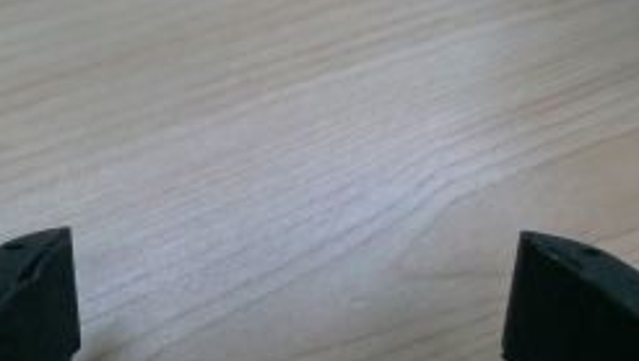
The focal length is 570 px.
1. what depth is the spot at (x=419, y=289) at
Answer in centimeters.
Depth: 11.9 centimeters.
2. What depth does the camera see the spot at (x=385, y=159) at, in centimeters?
13.6 centimeters from the camera.
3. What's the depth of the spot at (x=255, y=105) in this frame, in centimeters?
Depth: 13.8 centimeters.
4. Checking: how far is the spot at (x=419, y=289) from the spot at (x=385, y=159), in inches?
About 1.3 inches.
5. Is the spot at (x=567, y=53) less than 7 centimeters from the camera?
no
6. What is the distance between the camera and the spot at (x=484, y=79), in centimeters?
The spot at (x=484, y=79) sits about 15.4 centimeters away.
